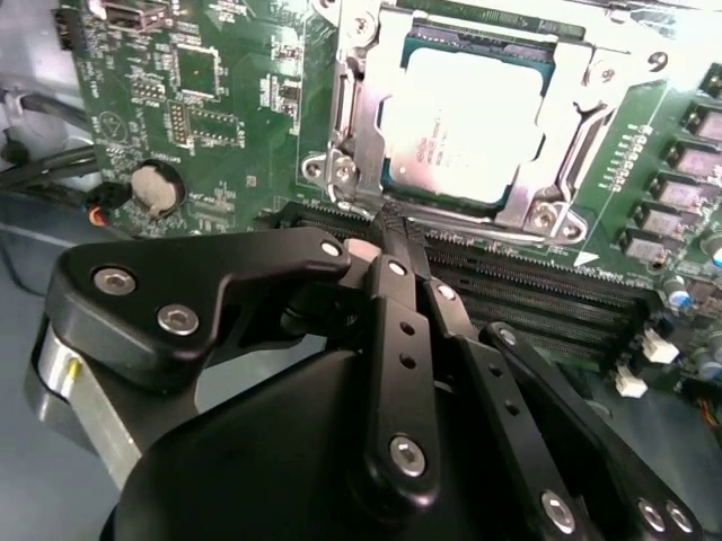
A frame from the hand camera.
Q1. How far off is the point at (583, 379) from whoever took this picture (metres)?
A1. 0.186 m, roughly.

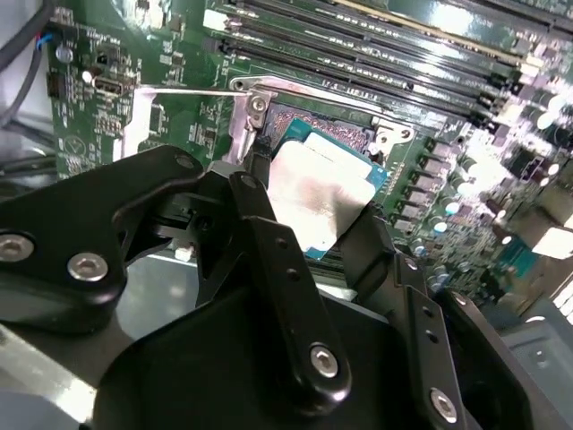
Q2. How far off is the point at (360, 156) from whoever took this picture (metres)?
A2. 0.139 m, roughly.

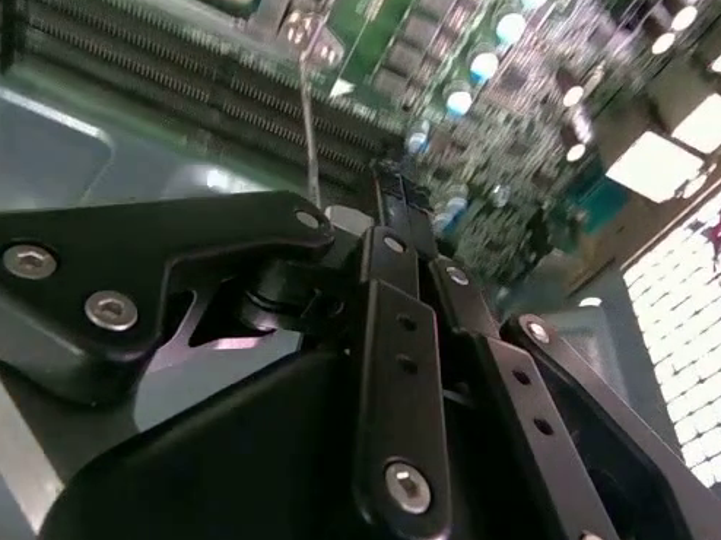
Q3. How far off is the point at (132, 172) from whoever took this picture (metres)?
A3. 0.206 m, roughly.

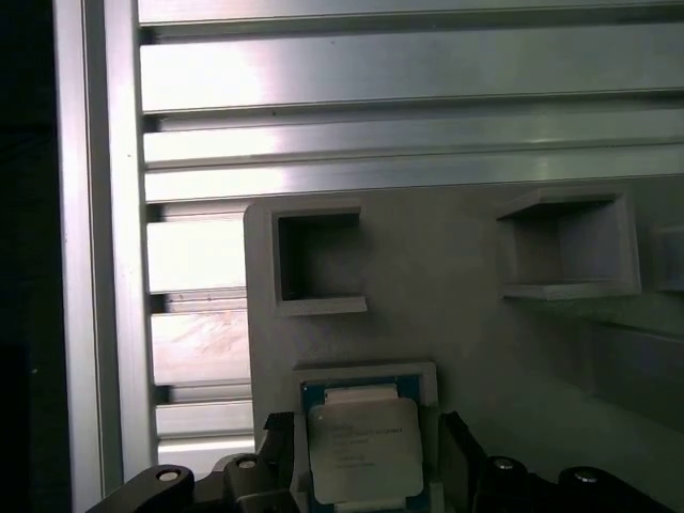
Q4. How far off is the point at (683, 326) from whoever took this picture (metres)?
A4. 0.183 m, roughly.

